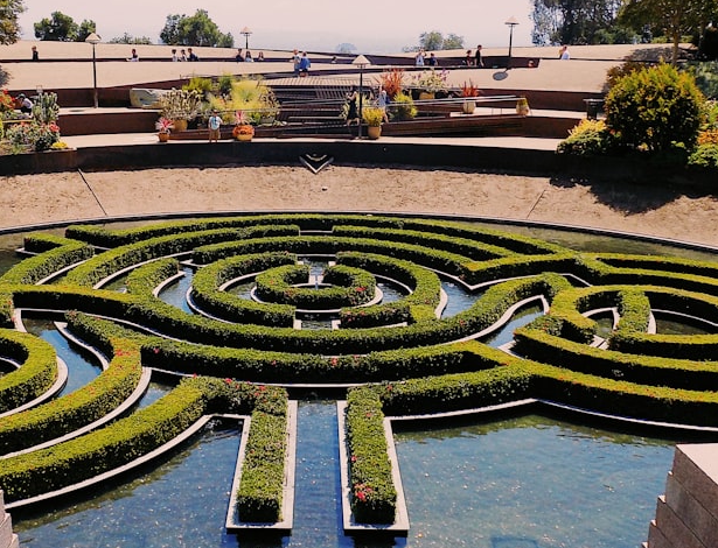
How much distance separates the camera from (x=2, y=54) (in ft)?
188

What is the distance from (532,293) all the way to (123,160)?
21.4 meters

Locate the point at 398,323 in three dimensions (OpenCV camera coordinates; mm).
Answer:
(1022, 1302, 21593)

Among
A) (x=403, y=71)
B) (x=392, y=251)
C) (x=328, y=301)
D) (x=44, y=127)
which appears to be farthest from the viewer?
(x=403, y=71)

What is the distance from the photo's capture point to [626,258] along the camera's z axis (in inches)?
1056

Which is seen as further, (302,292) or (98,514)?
(302,292)

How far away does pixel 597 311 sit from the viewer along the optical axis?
23314 mm

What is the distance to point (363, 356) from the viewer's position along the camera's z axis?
18.5 meters

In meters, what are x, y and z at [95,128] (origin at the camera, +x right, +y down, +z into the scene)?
(-14.18, -7.79, 44.23)

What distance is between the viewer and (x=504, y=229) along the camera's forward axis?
33828 millimetres

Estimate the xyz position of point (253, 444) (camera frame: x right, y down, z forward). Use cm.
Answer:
(-191, 310, 1478)

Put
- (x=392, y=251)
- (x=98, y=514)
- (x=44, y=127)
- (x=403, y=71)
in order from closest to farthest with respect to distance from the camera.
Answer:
(x=98, y=514)
(x=392, y=251)
(x=44, y=127)
(x=403, y=71)

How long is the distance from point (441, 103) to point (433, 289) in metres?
25.4

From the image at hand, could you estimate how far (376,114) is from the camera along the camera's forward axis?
139 ft

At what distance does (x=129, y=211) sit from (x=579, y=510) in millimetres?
25428

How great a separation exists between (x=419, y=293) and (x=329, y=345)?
4.49 meters

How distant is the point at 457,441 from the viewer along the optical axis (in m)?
16.4

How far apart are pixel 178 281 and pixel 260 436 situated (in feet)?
39.0

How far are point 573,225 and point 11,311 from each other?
22.0m

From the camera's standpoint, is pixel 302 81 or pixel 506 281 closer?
pixel 506 281

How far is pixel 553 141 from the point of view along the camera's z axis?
144ft

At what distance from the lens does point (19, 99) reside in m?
46.4

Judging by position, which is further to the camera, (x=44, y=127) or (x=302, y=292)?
(x=44, y=127)
